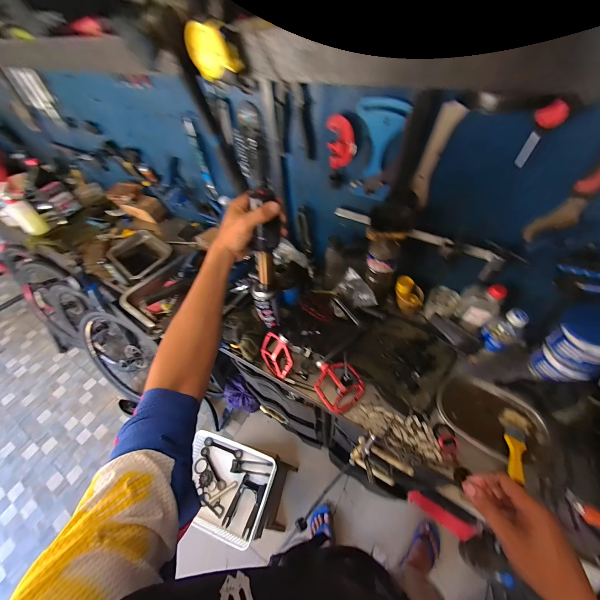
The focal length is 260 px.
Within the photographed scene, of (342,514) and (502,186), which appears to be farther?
(342,514)

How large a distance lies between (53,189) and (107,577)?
5.079 ft

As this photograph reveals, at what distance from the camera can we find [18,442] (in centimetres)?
144.5

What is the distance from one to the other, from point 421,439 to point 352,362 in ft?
0.725

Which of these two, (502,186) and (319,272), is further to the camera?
(319,272)

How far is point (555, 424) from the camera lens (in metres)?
0.565

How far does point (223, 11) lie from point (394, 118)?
0.323 m

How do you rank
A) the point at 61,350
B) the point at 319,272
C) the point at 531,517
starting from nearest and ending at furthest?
the point at 531,517, the point at 319,272, the point at 61,350

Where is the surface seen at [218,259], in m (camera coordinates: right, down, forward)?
(-0.135, -0.067, 0.421)

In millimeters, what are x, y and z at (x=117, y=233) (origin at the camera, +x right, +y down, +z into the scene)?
(-809, -294, 1132)

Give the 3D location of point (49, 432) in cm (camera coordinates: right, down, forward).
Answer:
(-143.0, 75.6, 145.6)

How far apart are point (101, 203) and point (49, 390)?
127.8 centimetres

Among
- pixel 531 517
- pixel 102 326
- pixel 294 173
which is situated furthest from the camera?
pixel 102 326

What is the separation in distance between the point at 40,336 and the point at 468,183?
2776 millimetres

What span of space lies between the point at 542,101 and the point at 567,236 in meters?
0.239

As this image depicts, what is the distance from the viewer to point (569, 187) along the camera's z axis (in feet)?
1.394

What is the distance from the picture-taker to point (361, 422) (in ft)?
1.995

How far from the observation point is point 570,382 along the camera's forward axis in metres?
0.570

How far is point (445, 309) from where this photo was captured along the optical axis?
0.685 metres

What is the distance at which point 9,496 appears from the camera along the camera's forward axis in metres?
1.300

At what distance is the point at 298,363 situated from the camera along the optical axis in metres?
0.707

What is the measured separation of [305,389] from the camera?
2.188 ft

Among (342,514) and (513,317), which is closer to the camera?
(513,317)
